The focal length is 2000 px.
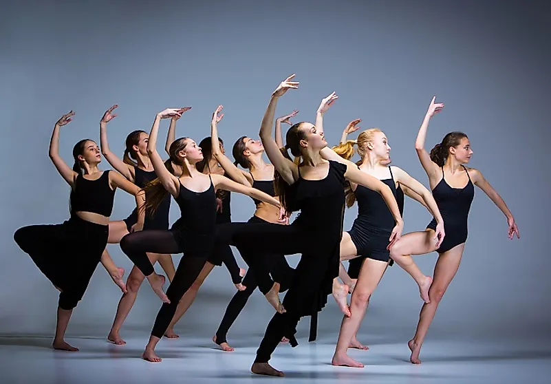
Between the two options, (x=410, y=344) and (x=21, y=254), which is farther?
(x=21, y=254)

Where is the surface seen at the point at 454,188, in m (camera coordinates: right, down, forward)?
(1.35, -0.03, 15.09)

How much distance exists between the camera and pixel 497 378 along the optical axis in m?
13.4

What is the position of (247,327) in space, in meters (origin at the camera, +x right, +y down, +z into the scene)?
(-0.26, 1.24, 18.31)

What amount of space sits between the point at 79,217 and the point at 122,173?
1021 millimetres

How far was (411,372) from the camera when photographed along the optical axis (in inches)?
547

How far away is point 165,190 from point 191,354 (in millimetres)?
1440

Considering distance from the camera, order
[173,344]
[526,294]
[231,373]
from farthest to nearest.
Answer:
[526,294], [173,344], [231,373]

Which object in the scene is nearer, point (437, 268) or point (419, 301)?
point (437, 268)

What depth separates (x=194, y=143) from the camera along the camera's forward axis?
48.2 feet

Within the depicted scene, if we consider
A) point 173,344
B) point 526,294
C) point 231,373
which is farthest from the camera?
point 526,294

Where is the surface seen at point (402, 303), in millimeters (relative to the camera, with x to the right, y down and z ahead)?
(1259, 1099, 19756)

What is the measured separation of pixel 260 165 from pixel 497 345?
2.45m

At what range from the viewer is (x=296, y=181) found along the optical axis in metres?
13.2

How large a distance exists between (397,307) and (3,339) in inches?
177

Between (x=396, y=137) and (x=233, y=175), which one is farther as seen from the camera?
(x=396, y=137)

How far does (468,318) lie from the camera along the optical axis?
61.5ft

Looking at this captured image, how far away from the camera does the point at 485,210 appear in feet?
69.2

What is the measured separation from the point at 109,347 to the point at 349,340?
2482mm

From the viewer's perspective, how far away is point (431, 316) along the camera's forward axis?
1502cm

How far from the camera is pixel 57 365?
1431cm

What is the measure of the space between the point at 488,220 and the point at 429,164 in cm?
617

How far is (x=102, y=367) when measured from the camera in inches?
554
